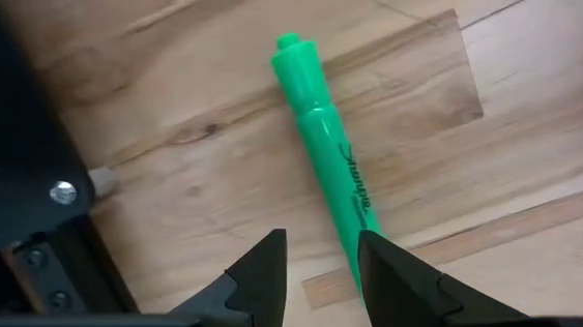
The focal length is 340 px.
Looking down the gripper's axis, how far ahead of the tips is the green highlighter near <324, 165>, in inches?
About 1.3in
